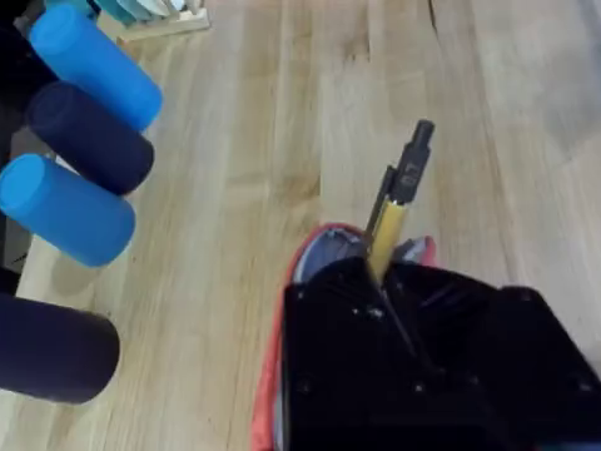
the point at [506, 258]/the point at [329, 75] farther from lens ... the point at [329, 75]
estimated depth of the point at [534, 211] ... 33 cm
the yellow pen at [390, 226] vs the point at [56, 285] nearer ... the yellow pen at [390, 226]
more remote of the point at [507, 269] and the point at [287, 34] ... the point at [287, 34]
the point at [507, 269] to the point at [56, 285] straight line ... 40 cm
